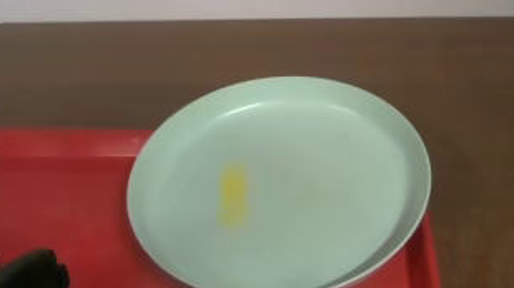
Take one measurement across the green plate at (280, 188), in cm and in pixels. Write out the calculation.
Physical size ≈ 18.3 cm
Edge pixels: (128, 189), (428, 189)
Apparent size = 428 − 128 = 300 px
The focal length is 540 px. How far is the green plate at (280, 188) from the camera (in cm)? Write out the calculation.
Depth = focal length × physical size ÷ apparent size = 540 × 18.3 ÷ 300 = 32.9 cm
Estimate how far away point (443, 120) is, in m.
0.43
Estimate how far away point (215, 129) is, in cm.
38.6
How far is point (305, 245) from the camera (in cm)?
31.2
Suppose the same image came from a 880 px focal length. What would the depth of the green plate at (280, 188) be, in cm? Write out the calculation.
Depth = focal length × physical size ÷ apparent size = 880 × 18.3 ÷ 300 = 53.7 cm
